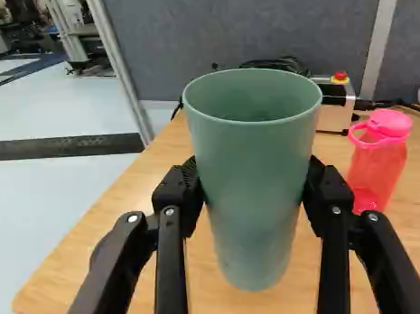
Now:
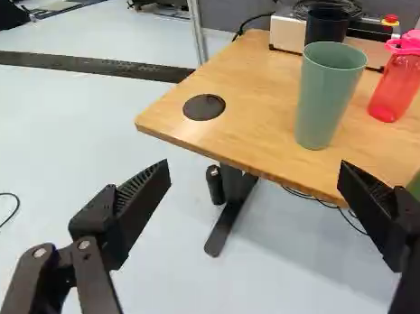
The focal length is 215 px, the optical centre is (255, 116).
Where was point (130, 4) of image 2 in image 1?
[69, 70]
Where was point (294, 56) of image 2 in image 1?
hidden
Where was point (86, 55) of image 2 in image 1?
[14, 137]
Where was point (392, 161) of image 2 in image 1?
hidden
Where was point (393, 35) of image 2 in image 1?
[347, 97]
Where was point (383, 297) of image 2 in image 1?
out of view
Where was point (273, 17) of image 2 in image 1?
hidden
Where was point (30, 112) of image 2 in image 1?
out of view
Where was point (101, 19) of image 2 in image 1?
[36, 90]
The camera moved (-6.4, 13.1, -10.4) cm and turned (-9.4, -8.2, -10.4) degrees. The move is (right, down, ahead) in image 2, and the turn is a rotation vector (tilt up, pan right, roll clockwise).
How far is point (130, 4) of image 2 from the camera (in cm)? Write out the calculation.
In image 1: (69, 70)
Lens distortion: small
Without the rotation = (69, 70) rotated by (9.4, 8.2, 10.4) degrees = (122, 9)
Parallax in x = 122 - 130 = -8 px, too small to triangulate
Depth by eye: about 333.8 cm
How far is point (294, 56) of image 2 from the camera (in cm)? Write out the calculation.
In image 1: hidden, so can't triangulate
Depth by eye: about 66.7 cm
